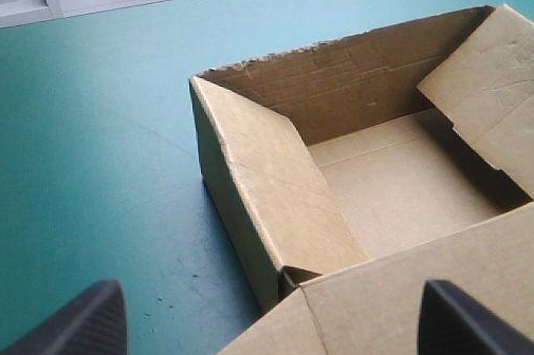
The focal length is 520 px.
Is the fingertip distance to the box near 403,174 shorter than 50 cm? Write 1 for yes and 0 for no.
1
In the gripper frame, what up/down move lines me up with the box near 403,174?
8.4 cm down
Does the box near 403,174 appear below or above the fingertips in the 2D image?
above
